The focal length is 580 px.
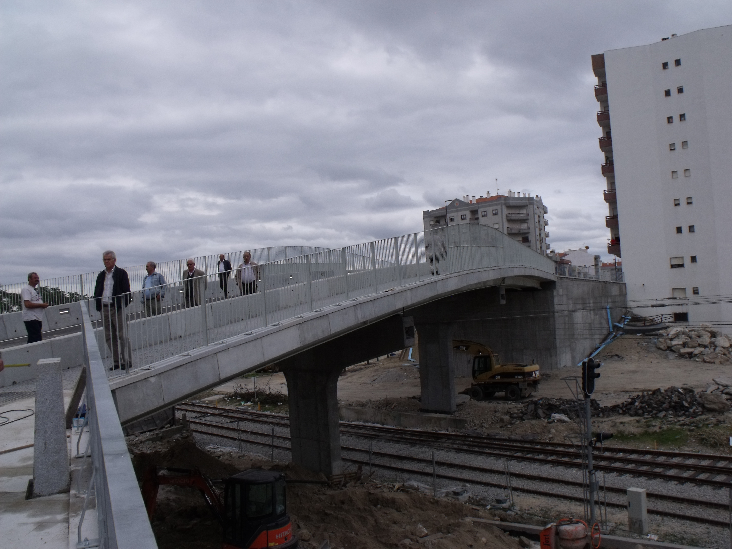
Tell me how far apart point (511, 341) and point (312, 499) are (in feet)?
73.4

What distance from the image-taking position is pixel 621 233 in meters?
48.1

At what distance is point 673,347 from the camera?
122 ft

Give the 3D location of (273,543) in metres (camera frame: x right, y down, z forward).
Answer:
(-1.66, 4.84, 10.50)

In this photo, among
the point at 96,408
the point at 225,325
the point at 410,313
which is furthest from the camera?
the point at 410,313

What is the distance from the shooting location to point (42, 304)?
39.0 ft

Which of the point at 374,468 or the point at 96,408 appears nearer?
the point at 96,408

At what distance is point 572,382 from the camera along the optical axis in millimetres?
32125

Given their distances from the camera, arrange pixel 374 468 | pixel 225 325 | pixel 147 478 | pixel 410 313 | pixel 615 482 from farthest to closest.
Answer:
pixel 410 313 → pixel 374 468 → pixel 615 482 → pixel 147 478 → pixel 225 325

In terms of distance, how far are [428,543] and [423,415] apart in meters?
14.2

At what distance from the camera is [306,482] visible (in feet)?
51.3

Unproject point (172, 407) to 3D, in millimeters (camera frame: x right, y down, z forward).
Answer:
(-9536, 6553, 28766)

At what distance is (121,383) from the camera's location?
804 cm

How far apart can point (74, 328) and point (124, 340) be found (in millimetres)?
10844

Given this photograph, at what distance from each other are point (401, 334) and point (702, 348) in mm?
26666

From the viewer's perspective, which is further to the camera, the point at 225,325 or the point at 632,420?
the point at 632,420

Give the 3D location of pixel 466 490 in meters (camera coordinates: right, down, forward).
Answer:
(2.73, 5.87, 15.86)

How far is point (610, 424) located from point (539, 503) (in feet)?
28.7

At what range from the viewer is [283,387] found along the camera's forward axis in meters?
40.2

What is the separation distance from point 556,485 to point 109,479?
15478 mm

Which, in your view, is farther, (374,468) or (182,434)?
(182,434)

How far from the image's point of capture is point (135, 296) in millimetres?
9094

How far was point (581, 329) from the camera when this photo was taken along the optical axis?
38750mm
